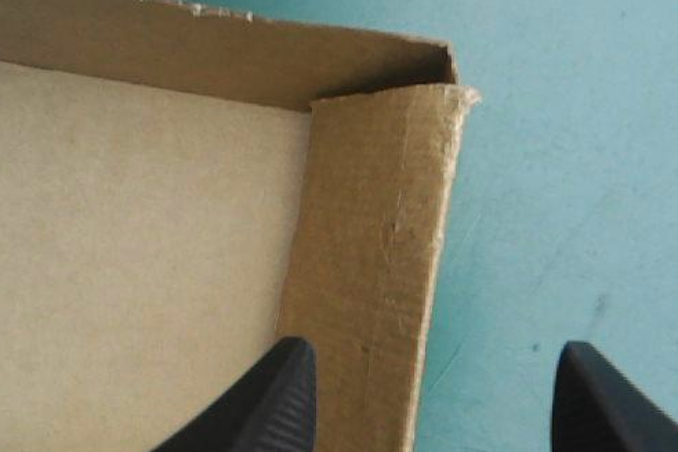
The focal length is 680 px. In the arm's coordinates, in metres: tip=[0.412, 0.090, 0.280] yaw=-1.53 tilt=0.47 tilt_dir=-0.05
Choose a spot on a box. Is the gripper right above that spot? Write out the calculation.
Box: at (218, 181)
Going straight down, the gripper lands at: (407, 322)
Error right in the image ≈ -0.089 m
Error up in the image ≈ 0.063 m
Image right, in the arm's axes = (cos(yaw), sin(yaw)) = (cos(-1.53), sin(-1.53)) = (0.041, -0.999)
Image up, in the arm's axes = (-sin(yaw), cos(yaw)) = (0.999, 0.041)
Move = error right * image right + error up * image up = -0.089 * (0.041, -0.999) + 0.063 * (0.999, 0.041) = (0.059, 0.091) m
Goal = tip + move = (0.412, 0.090) + (0.059, 0.091) = (0.471, 0.181) m
Distance to move = sqrt(0.059^2 + 0.091^2) = 0.108 m
Lined up (within 0.02 m)? 0.108 >= 0.02, so no
